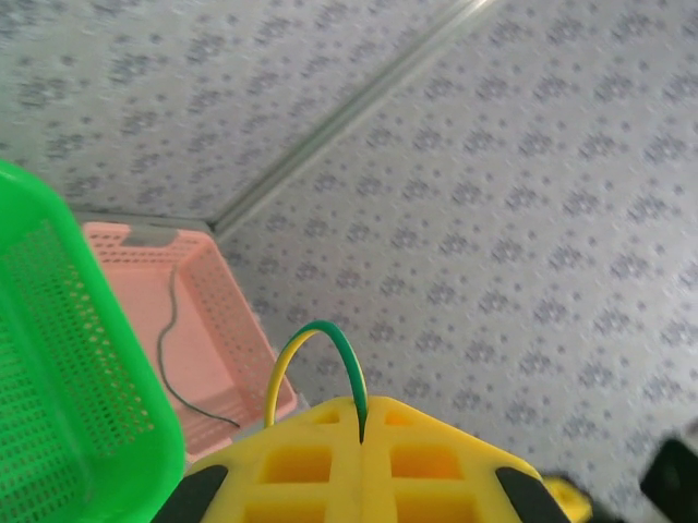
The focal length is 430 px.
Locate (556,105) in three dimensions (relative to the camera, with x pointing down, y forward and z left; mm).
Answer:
(-244, 658, -314)

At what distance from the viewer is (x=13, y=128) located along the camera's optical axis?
44.4 centimetres

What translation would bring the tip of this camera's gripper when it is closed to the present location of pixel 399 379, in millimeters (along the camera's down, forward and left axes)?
(176, 674, -80)

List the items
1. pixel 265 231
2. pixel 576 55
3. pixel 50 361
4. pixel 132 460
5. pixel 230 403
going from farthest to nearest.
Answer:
1. pixel 265 231
2. pixel 576 55
3. pixel 230 403
4. pixel 50 361
5. pixel 132 460

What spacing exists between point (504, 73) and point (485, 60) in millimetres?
38

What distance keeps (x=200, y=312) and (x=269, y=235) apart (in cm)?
24.9

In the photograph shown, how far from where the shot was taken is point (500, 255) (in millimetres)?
697

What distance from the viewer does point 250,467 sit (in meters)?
0.064

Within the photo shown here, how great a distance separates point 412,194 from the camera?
29.44 inches

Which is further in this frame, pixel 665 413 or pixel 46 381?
pixel 665 413

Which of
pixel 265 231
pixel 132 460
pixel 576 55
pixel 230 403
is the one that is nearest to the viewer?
pixel 132 460

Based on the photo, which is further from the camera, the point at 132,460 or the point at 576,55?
the point at 576,55

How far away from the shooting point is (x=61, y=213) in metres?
0.443

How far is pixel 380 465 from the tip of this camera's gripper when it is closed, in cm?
2.9

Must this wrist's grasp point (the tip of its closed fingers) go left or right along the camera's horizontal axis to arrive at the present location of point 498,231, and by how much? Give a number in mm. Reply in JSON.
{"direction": "right", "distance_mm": 234}

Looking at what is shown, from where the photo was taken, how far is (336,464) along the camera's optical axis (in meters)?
0.065

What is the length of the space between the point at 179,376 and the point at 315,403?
0.333 m

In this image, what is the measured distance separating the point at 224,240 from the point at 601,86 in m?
0.725

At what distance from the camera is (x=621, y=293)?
63.4 centimetres

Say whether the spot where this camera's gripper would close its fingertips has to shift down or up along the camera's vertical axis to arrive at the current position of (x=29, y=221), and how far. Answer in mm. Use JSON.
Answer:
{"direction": "up", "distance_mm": 77}

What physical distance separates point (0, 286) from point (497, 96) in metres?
0.713

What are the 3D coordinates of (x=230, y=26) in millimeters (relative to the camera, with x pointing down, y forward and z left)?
(-271, 489, 142)

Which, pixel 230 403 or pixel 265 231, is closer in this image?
pixel 230 403

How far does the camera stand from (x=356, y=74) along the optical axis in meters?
0.713

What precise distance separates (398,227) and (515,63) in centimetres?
32.2

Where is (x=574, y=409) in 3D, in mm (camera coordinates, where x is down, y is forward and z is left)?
(230, 663, -344)

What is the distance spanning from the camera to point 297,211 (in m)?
0.833
